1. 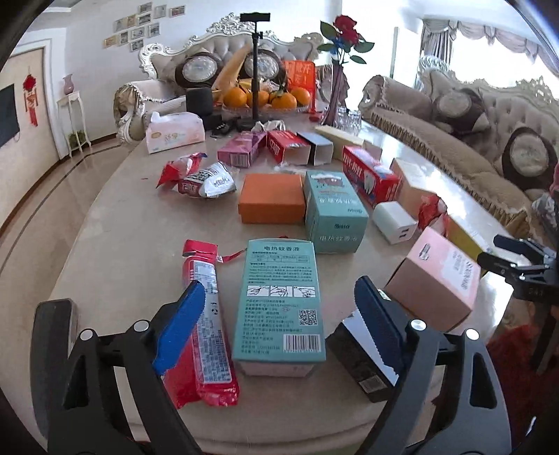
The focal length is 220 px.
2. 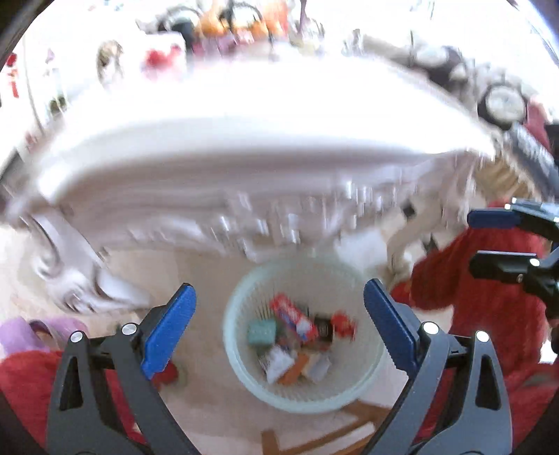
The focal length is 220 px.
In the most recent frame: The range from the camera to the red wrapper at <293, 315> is 0.378 metres.
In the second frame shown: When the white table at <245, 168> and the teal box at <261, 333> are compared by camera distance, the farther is the teal box.
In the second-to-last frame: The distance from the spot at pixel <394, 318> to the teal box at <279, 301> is 0.063 metres.
